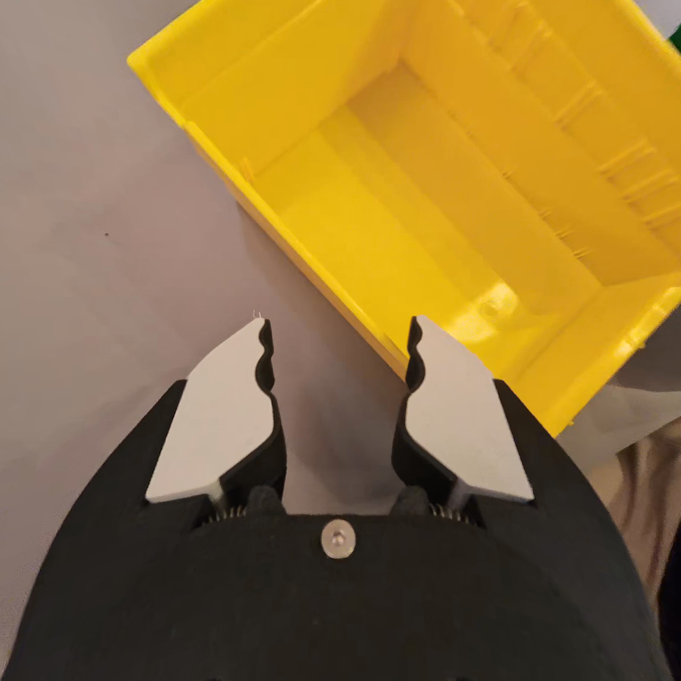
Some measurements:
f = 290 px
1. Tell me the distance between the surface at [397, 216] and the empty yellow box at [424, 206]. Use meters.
0.024 m
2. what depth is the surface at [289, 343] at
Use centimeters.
22.5 cm
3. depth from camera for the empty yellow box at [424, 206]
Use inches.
9.2 in
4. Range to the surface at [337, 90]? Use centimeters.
21.5 cm
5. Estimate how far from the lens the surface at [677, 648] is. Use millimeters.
206 mm
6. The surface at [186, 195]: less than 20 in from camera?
yes
